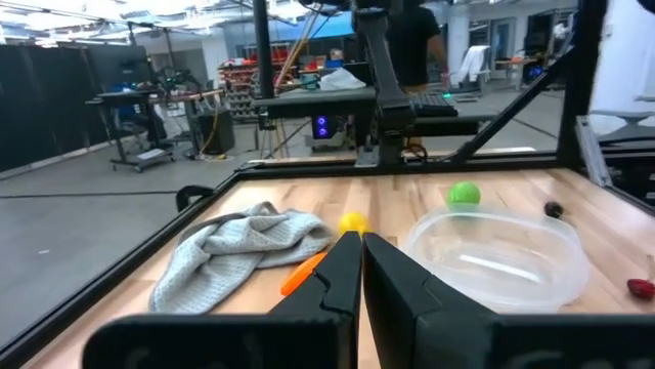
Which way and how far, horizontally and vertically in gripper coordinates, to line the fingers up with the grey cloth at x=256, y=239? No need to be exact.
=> 11 cm left; 16 cm down.
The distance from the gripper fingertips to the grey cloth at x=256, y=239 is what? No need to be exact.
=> About 36 cm.
